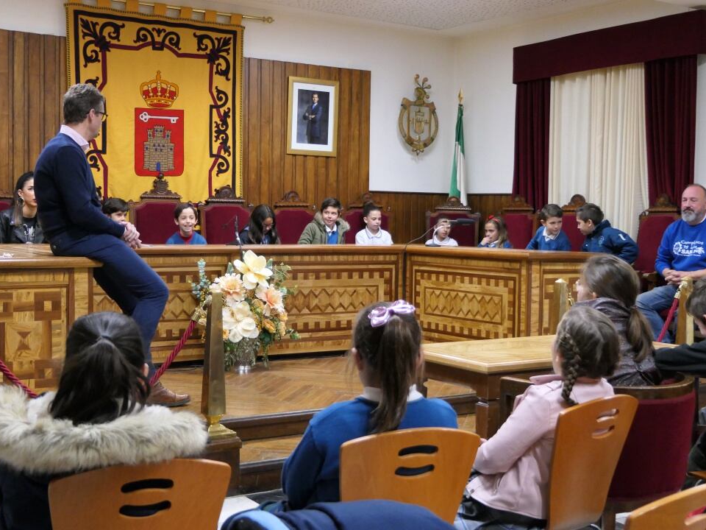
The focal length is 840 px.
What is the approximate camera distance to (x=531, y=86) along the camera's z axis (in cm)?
929

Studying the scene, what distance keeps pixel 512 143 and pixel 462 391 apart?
5.33 metres

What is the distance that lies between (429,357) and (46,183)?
5.94 ft

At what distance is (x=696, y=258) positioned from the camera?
20.0 feet

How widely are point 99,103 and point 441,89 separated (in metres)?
7.08

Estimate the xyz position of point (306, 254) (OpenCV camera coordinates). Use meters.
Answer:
(-0.32, -0.07, 5.70)

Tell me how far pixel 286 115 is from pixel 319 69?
2.16ft

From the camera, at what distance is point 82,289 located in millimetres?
3696

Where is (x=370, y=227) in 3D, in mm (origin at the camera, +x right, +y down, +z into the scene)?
(152, -328, 7396)

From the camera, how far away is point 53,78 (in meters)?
7.87

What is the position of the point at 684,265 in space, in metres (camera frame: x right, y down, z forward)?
(2.44, 0.00, 6.19)

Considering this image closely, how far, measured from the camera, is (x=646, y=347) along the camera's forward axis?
2928 mm

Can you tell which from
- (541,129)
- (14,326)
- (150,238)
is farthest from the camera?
(541,129)

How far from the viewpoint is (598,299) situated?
3.04 metres

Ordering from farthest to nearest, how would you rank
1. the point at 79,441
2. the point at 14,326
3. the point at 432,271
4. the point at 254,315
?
1. the point at 432,271
2. the point at 254,315
3. the point at 14,326
4. the point at 79,441

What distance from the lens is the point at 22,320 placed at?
360 cm

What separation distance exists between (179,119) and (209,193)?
2.65ft

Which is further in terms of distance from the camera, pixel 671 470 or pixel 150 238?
pixel 150 238

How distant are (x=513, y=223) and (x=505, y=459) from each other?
6.76m

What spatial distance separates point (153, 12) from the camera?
8208 mm

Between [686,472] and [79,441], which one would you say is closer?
[79,441]

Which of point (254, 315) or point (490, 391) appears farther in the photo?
point (254, 315)

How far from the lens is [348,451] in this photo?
176cm
